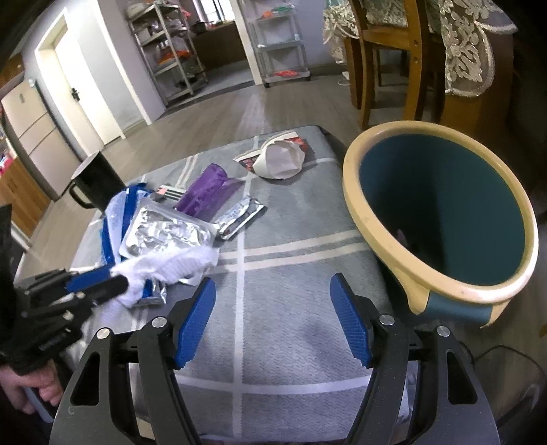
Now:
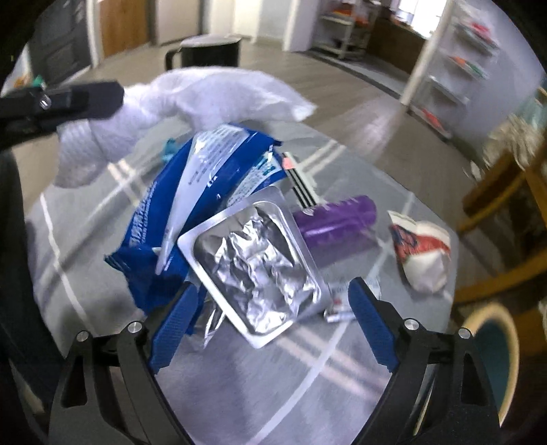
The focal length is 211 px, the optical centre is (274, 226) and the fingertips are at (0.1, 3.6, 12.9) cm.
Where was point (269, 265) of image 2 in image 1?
[164, 233]
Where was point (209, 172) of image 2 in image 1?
[120, 219]
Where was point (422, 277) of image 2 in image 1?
[271, 169]
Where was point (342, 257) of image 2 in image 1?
[221, 205]
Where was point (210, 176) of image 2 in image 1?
[121, 221]
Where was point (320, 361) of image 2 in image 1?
[240, 263]
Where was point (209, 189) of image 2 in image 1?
[124, 226]
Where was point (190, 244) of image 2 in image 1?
[125, 251]
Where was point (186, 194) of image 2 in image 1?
[114, 234]
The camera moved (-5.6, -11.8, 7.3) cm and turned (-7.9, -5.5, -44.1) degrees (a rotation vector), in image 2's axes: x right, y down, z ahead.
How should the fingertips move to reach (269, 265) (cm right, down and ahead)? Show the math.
Match in image 1: (164, 233)
Lens distortion: too large to triangulate
Estimated depth ≈ 12.9 cm
Right of the camera = (x - centre x) * depth / focal length = (269 - 274) * 12.9 / 211 = -0.3 cm
Down from the camera = (y - centre y) * depth / focal length = (265 - 226) * 12.9 / 211 = 2.4 cm
From the fingertips = (right, down, depth) - fingertips = (-0.3, 2.4, 12.9) - (0.1, 3.6, 12.9) = (-0.4, -1.2, 0.0) cm
Between the fingers? maybe
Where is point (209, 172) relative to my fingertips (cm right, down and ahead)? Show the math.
Match in image 1: (120, 219)
Lens distortion: too large to triangulate
Estimated depth ≈ 13.1 cm
Right of the camera ≈ -4.3 cm
Down from the camera ≈ -3.6 cm
From the fingertips = (right, down, depth) - fingertips = (-4.3, -3.6, 13.1) - (0.1, 3.6, 12.9) = (-4.4, -7.2, 0.2) cm
Between the fingers? no
